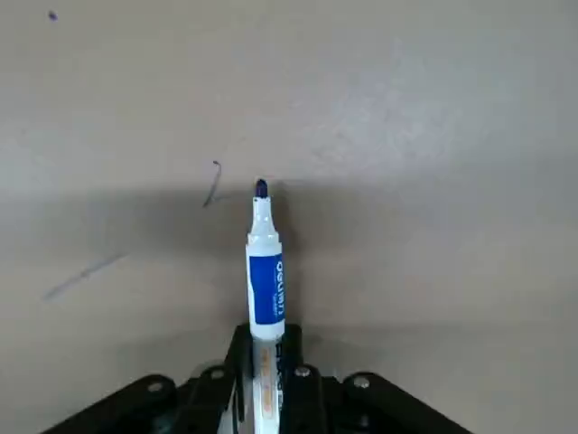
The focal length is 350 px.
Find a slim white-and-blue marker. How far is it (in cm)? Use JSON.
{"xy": [265, 284], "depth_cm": 13.6}
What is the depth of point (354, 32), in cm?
13.9
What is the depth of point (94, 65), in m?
0.148
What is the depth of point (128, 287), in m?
0.159
